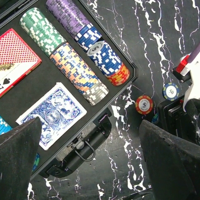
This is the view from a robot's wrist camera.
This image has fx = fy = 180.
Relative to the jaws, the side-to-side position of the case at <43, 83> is 73 mm to the left.
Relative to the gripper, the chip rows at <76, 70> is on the left.
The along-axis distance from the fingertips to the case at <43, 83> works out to 122 mm.
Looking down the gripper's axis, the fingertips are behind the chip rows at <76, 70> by 133 mm.
